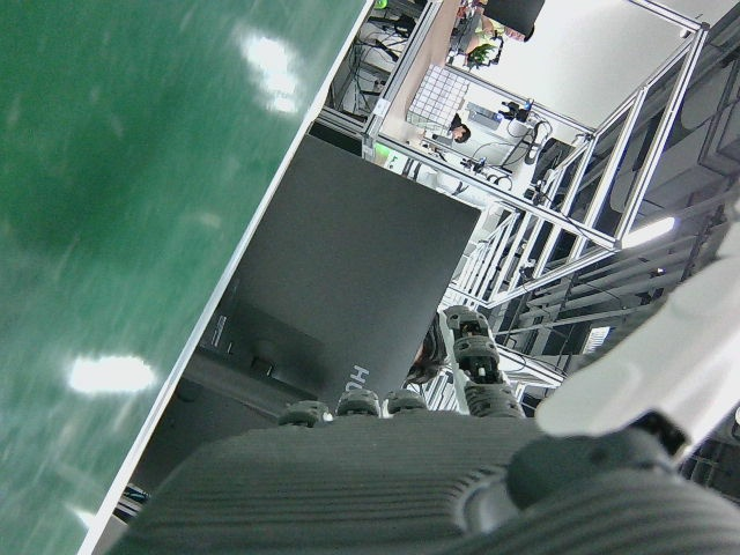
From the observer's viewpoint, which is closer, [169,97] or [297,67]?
[169,97]

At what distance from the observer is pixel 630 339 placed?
2.99 inches

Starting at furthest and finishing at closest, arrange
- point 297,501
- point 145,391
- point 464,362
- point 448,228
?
1. point 448,228
2. point 145,391
3. point 464,362
4. point 297,501

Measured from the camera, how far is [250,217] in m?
0.278

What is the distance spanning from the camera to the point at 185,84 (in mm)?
149

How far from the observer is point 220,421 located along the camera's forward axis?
678 millimetres

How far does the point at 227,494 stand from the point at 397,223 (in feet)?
1.723

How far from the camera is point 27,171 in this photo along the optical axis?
0.104 meters

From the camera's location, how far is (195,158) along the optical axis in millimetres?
179

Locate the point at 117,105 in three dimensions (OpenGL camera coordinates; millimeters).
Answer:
(-58, 40, -123)

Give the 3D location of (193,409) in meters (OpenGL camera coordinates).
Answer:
(-0.228, -0.165, -0.688)

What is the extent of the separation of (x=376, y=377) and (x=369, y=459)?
53.9cm

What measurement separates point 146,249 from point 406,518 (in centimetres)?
13.4

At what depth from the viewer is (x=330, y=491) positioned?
0.252ft

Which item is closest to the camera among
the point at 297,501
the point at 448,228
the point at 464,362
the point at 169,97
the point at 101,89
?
the point at 297,501

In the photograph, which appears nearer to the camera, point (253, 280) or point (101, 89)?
point (101, 89)

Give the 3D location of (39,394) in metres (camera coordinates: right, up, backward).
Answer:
(-0.093, -0.032, -0.149)

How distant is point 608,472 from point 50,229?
0.120 metres

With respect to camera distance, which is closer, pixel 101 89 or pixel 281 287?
pixel 101 89

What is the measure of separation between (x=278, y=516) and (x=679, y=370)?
57 millimetres

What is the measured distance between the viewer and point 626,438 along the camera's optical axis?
6.7 centimetres

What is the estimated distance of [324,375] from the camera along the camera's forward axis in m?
0.630

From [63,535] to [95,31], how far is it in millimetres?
210
